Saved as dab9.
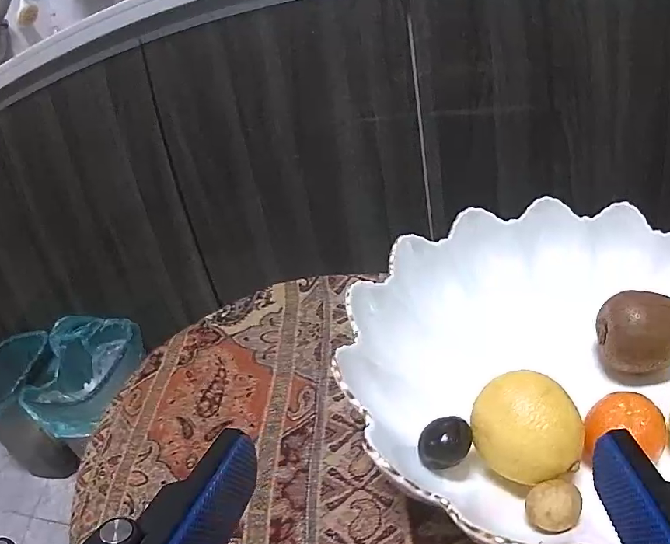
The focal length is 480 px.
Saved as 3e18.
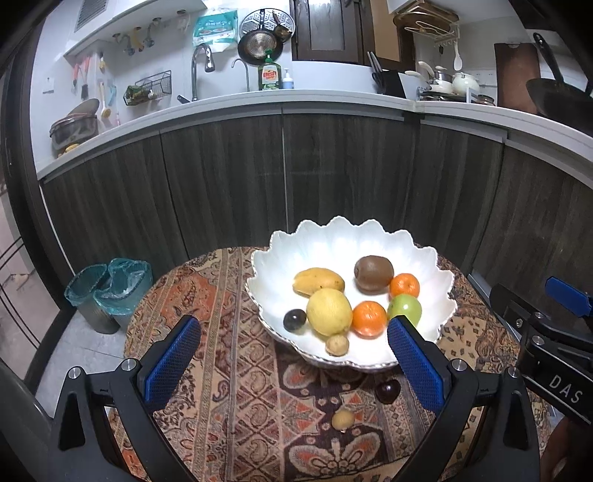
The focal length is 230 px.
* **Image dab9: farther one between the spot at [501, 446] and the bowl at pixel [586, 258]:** the bowl at pixel [586, 258]
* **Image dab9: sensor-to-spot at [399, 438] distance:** 22.8 cm
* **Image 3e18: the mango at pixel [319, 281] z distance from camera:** 31.3 cm
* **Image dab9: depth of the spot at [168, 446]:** 29.9 cm
